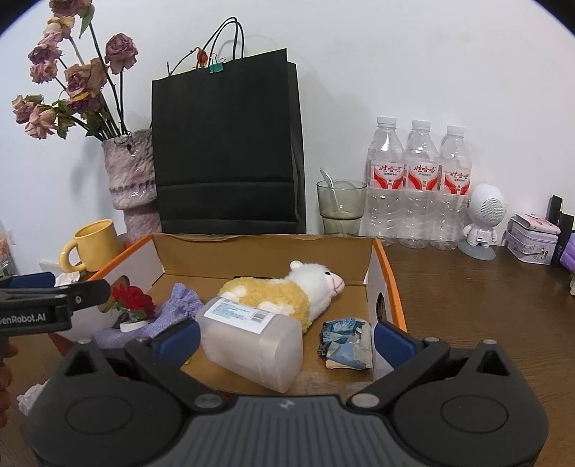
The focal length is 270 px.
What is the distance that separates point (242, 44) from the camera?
0.380 metres

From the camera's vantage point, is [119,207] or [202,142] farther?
[119,207]

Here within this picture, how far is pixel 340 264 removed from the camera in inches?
13.53

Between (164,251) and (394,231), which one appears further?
(394,231)

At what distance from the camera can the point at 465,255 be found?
0.417 meters

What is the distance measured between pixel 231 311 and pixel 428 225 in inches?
15.20

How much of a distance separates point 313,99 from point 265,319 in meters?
0.400

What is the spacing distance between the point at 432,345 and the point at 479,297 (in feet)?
1.038

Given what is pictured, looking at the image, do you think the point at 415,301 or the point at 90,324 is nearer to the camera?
the point at 90,324

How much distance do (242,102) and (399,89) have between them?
273mm

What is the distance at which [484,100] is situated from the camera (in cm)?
33.2

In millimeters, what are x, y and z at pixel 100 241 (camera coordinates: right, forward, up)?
(-357, 417, 32)

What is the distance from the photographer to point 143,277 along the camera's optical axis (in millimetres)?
352

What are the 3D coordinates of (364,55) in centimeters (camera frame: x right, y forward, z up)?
(13.3, 35.5, 35.7)

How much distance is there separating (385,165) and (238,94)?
25.6 centimetres

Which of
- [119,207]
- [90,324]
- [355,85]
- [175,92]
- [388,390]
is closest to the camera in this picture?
[388,390]

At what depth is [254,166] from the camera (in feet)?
1.249

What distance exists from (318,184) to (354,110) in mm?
155

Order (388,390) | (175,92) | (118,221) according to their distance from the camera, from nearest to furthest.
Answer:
(388,390) < (175,92) < (118,221)

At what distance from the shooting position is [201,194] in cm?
42.2

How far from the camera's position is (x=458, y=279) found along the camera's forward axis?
0.352 m

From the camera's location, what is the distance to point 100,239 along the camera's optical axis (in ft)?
1.366

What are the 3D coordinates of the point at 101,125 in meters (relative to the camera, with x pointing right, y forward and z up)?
(-0.373, 0.389, 0.267)
